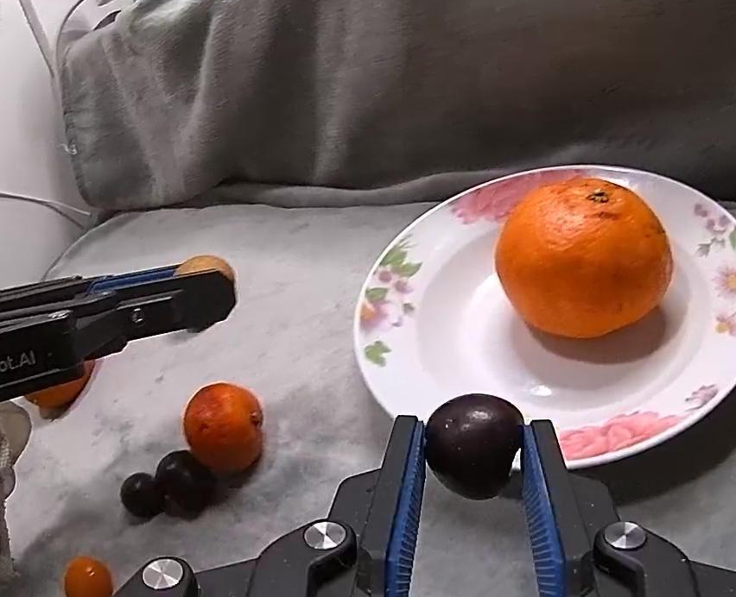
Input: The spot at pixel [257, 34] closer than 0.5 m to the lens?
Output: yes
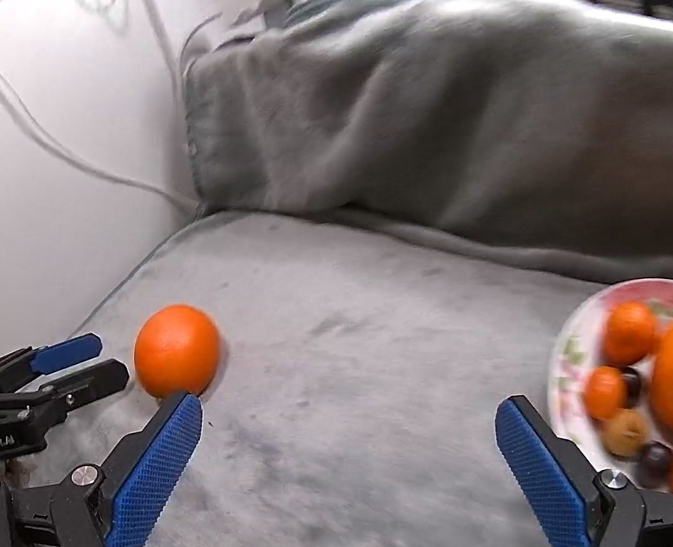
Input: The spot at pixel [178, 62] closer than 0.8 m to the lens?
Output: yes
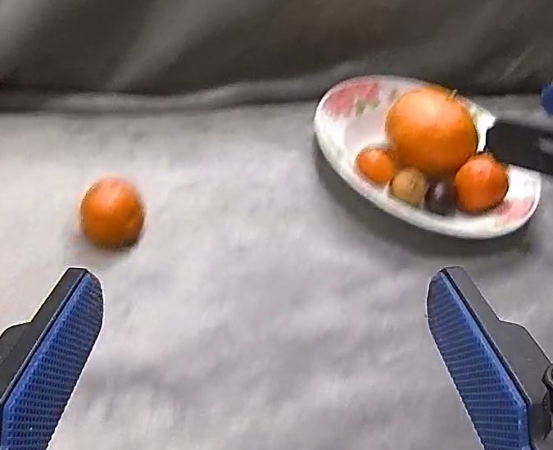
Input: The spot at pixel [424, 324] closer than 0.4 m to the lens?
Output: yes
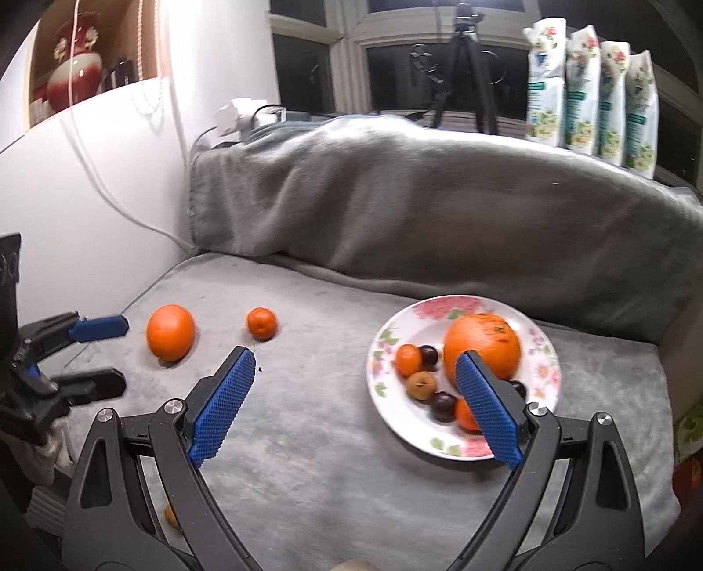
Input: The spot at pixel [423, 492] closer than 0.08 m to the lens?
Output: no
